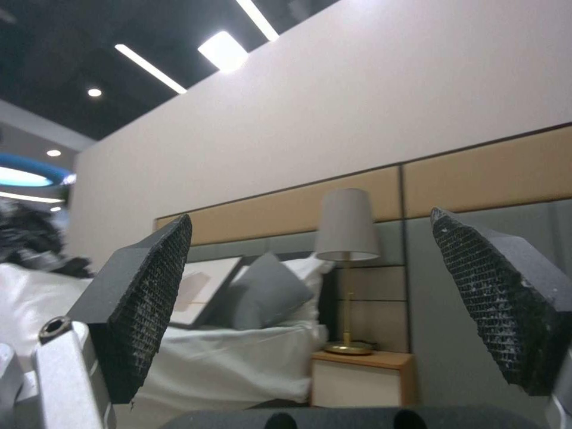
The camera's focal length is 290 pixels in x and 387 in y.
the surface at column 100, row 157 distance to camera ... 3.4 m
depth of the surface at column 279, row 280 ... 1.3 m
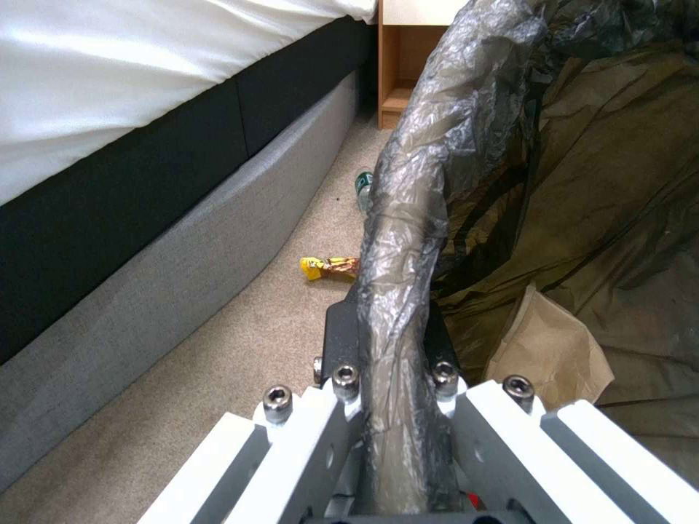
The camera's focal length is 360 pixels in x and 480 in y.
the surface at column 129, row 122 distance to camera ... 0.4 m
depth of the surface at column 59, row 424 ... 0.5 m
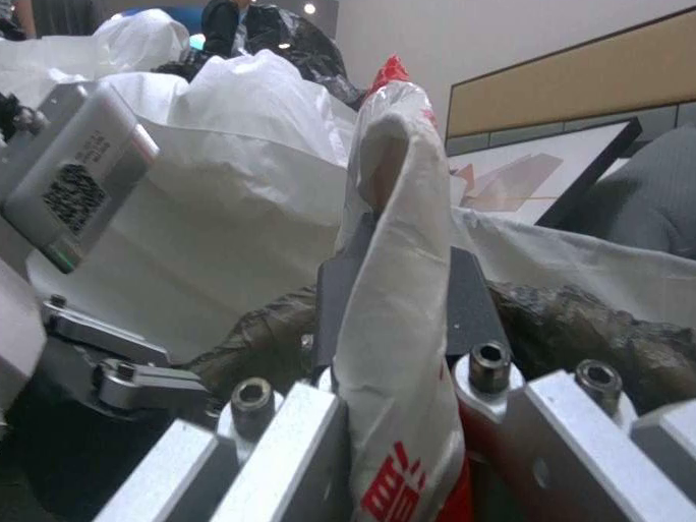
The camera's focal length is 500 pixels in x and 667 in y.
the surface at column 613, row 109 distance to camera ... 1.7 m
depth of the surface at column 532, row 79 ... 2.1 m
